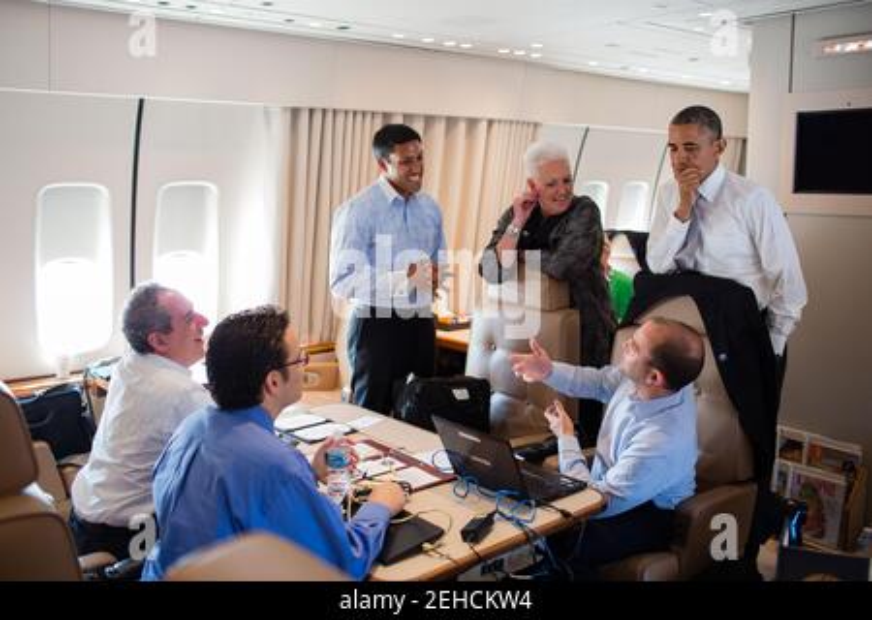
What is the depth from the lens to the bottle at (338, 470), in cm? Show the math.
Opposite edges: (338, 445), (338, 504)
Actual size across the view ≈ 18.8 cm
Apparent size = 504 − 445 = 59 px
Focal length ≈ 780 px
Distance = focal length × actual size / apparent size = 780 × 18.8 / 59 = 248.5 cm
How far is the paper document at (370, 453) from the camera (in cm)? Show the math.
Opposite edges: (357, 456), (382, 452)
Actual size across the view ≈ 9.3 cm
Apparent size = √((382 − 357)² + (456 − 452)²) = 25 px
Distance = focal length × actual size / apparent size = 780 × 9.3 / 25 = 290.2 cm
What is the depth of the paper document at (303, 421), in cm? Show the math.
Opposite edges: (274, 425), (325, 417)
Actual size across the view ≈ 20.8 cm
Apparent size = √((325 − 274)² + (425 − 417)²) = 52 px
Distance = focal length × actual size / apparent size = 780 × 20.8 / 52 = 312.0 cm
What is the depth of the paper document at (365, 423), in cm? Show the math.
Opposite edges: (351, 428), (383, 415)
Actual size across the view ≈ 14.1 cm
Apparent size = √((383 − 351)² + (428 − 415)²) = 35 px
Distance = focal length × actual size / apparent size = 780 × 14.1 / 35 = 314.2 cm
